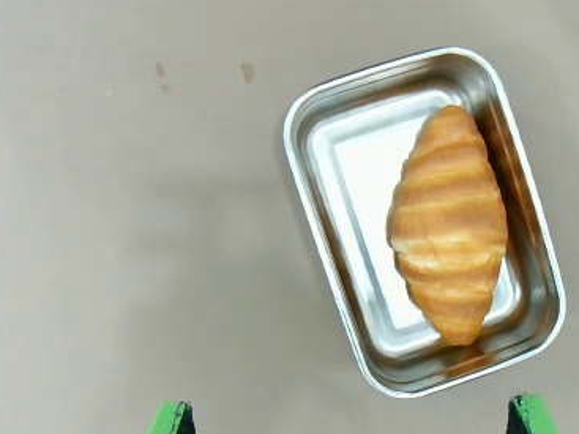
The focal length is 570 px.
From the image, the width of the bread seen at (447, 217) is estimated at 68 millimetres.
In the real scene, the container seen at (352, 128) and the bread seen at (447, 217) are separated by 86 millimetres, point to point.
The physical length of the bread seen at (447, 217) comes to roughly 125 millimetres.
